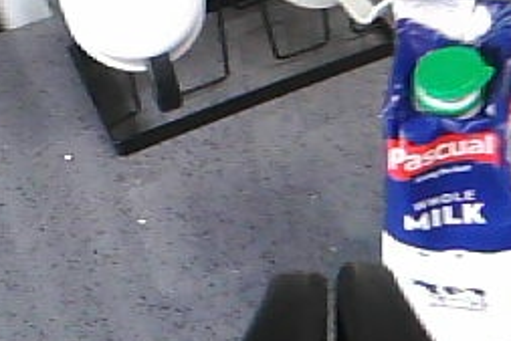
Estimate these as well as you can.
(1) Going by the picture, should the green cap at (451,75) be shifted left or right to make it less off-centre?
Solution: Left.
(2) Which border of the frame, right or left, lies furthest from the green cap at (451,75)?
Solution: Left.
